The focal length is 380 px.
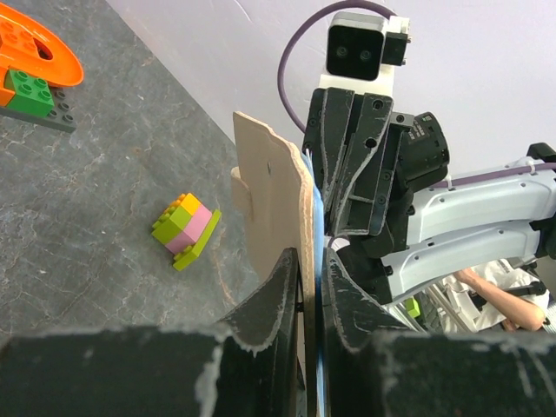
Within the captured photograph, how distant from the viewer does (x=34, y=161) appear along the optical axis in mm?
357

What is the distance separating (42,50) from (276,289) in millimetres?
445

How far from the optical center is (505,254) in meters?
0.446

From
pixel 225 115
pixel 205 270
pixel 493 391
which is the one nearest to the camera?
pixel 493 391

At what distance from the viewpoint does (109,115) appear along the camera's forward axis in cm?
48.0

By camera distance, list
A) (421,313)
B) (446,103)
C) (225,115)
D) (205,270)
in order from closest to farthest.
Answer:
1. (205,270)
2. (446,103)
3. (225,115)
4. (421,313)

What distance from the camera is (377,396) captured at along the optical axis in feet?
0.098

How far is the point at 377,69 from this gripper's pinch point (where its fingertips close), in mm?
194

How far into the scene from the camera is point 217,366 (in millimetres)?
35

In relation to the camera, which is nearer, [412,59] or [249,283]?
[249,283]

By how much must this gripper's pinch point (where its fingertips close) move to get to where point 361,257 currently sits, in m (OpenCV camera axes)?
(0.092, 0.042, 0.313)

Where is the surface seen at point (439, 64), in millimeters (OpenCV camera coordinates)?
(285, -254, 637)

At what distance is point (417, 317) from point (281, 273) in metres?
0.940

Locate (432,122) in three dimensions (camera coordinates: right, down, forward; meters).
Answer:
(0.145, -0.081, 0.340)

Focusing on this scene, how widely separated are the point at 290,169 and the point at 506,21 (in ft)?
2.174

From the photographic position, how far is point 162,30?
686mm

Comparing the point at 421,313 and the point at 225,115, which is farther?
the point at 421,313

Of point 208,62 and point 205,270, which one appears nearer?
point 205,270

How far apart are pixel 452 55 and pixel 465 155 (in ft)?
0.616

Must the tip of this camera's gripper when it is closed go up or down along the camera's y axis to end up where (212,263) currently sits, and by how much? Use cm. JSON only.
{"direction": "down", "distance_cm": 4.8}

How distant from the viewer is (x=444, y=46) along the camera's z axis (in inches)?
24.53

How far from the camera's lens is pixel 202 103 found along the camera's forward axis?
0.731 metres

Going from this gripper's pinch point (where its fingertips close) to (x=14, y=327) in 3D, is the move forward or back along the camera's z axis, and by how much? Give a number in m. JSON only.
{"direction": "forward", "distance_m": 0.119}

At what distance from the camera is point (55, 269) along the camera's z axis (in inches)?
12.28

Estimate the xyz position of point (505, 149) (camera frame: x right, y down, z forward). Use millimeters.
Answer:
(437, -113, 679)

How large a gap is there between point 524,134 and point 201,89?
0.612 metres
